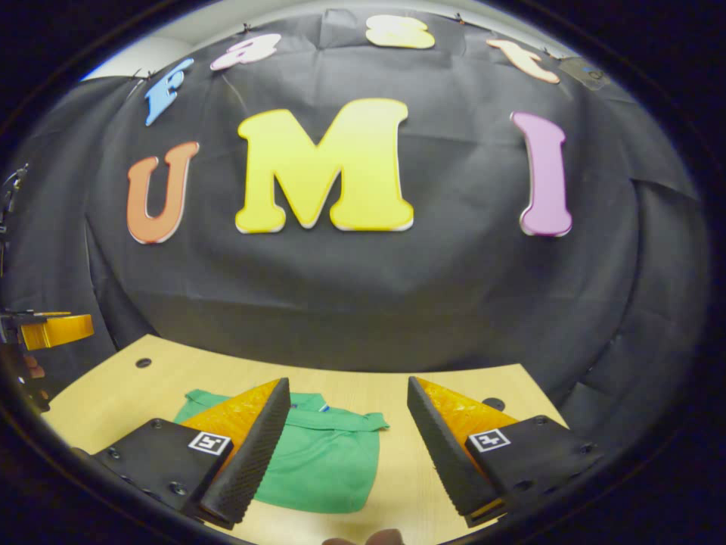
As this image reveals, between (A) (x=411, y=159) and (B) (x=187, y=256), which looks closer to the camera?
(A) (x=411, y=159)

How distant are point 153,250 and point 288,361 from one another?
1.603ft

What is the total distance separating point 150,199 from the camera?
425mm

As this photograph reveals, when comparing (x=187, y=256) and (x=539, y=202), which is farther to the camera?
(x=187, y=256)

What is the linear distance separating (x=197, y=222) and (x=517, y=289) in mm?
711

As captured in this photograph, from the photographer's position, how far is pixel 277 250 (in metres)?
0.445

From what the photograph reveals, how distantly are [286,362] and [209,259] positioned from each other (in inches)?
12.80

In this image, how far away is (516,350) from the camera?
0.476m

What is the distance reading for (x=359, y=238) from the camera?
0.431 metres

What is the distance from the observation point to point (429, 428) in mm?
93

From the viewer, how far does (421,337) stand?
0.478 meters

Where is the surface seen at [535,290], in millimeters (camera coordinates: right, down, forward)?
(375, 40, 425)

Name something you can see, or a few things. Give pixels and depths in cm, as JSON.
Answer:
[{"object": "shirt", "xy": [322, 461], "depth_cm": 25.3}]

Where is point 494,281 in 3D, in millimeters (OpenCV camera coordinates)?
(262, 18, 429)

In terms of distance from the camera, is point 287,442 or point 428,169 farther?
point 428,169

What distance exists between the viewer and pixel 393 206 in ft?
1.352

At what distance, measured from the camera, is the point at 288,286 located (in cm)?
45.9

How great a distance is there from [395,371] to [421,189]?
0.440m
